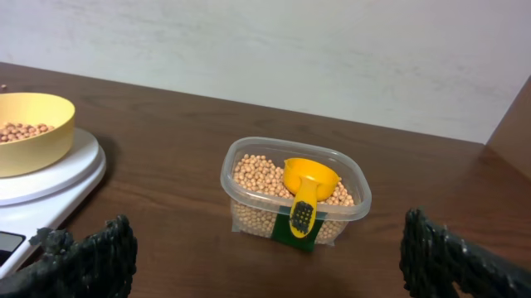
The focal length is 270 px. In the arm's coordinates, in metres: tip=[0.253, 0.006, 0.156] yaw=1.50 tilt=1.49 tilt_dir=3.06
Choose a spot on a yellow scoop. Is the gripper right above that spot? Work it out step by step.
Yellow scoop: at (310, 178)
Where the gripper would land: below the picture
Gap right in the picture ≈ 0.069 m
Gap up in the picture ≈ 0.196 m
Picture right, in the arm's axes = (cos(yaw), sin(yaw)) = (cos(1.50), sin(1.50)) = (0.071, 0.997)
Picture up, in the arm's axes = (-sin(yaw), cos(yaw)) = (-0.997, 0.071)
Move = gap right · picture right + gap up · picture up = 0.069 · (0.071, 0.997) + 0.196 · (-0.997, 0.071) = (-0.191, 0.083) m
Target = tip + move = (0.253, 0.006) + (-0.191, 0.083) = (0.062, 0.089) m
Length of the move = √((-0.191)² + 0.083²) = 0.208 m
Lined up (within 0.02 m)? 0.208 ≥ 0.02, so no
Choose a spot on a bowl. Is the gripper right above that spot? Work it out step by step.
Bowl: at (28, 154)
Where the gripper would land: below the picture
Gap right in the picture ≈ -0.213 m
Gap up in the picture ≈ 0.147 m
Picture right, in the arm's axes = (cos(yaw), sin(yaw)) = (cos(1.50), sin(1.50)) = (0.071, 0.997)
Picture up, in the arm's axes = (-sin(yaw), cos(yaw)) = (-0.997, 0.071)
Move = gap right · picture right + gap up · picture up = -0.213 · (0.071, 0.997) + 0.147 · (-0.997, 0.071) = (-0.162, -0.202) m
Target = tip + move = (0.253, 0.006) + (-0.162, -0.202) = (0.091, -0.196) m
Length of the move = √((-0.162)² + (-0.202)²) = 0.259 m
Lined up (within 0.02 m)? 0.259 ≥ 0.02, so no
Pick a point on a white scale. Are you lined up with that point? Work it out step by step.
White scale: at (43, 194)
Where the gripper would land: below the picture
Gap right in the picture ≈ -0.202 m
Gap up in the picture ≈ 0.138 m
Picture right, in the arm's axes = (cos(yaw), sin(yaw)) = (cos(1.50), sin(1.50)) = (0.071, 0.997)
Picture up, in the arm's axes = (-sin(yaw), cos(yaw)) = (-0.997, 0.071)
Move = gap right · picture right + gap up · picture up = -0.202 · (0.071, 0.997) + 0.138 · (-0.997, 0.071) = (-0.152, -0.192) m
Target = tip + move = (0.253, 0.006) + (-0.152, -0.192) = (0.101, -0.186) m
Length of the move = √((-0.152)² + (-0.192)²) = 0.245 m
Lined up (within 0.02 m)? 0.245 ≥ 0.02, so no
